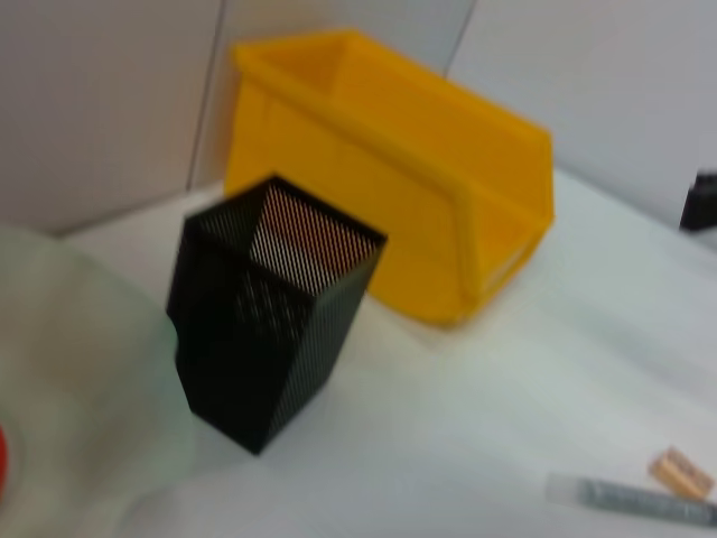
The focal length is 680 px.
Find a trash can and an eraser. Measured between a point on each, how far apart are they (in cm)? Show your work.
Trash can: at (392, 169), depth ≈ 42.2 cm
Eraser: at (681, 473), depth ≈ 41.2 cm
Gap in the image plane ≈ 25.2 cm
Depth gap = 42.2 - 41.2 = 1.0 cm
Straight-line distance = √(gap in the image plane² + depth gap²) = √(25.2² + 1.0²) = 25.2 cm
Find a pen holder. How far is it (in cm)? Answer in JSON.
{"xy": [269, 325], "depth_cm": 30.2}
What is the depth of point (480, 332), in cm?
48.5
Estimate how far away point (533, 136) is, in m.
0.508
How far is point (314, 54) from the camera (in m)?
0.499
